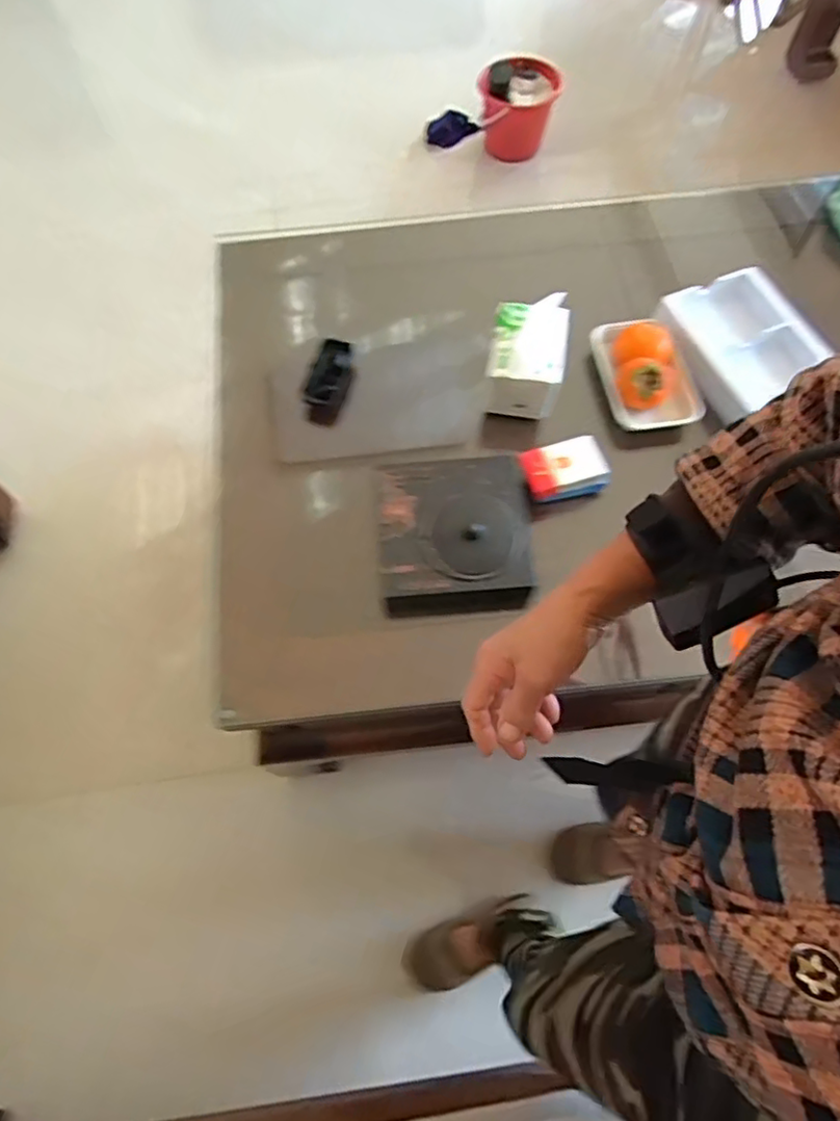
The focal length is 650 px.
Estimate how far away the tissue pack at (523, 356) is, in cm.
87.2
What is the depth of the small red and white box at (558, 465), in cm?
83.0
